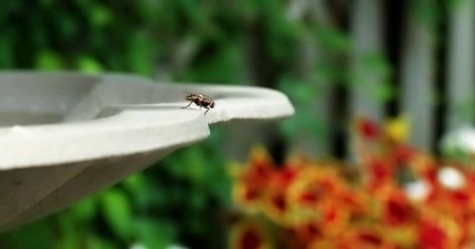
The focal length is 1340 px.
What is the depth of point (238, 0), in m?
1.356
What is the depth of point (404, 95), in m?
1.666
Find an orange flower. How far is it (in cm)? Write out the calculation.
Position in the image: (253, 180)
Edges: (243, 207), (263, 148)
Size in pixels = sqrt((263 - 243)^2 + (207 - 148)^2) = 62 px
Real size: about 6.1 cm
Depth = focal length * real size / size in pixels = 1340 * 6.1 / 62 = 131.8 cm
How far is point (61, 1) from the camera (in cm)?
116.8
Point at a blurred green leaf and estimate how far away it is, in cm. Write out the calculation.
Position in the image: (117, 212)
Edges: (109, 189), (125, 239)
Size in pixels = sqrt((125 - 109)^2 + (239 - 189)^2) = 52 px
Real size: about 4.5 cm
Depth = focal length * real size / size in pixels = 1340 * 4.5 / 52 = 116.0 cm
